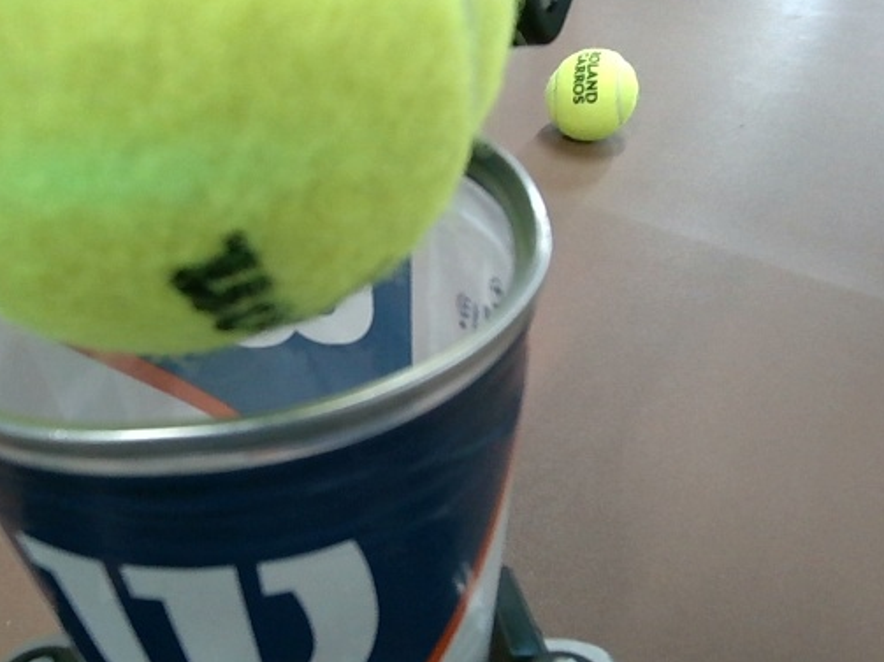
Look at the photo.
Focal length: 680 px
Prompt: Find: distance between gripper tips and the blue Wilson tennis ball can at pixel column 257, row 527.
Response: Close to 10.3cm.

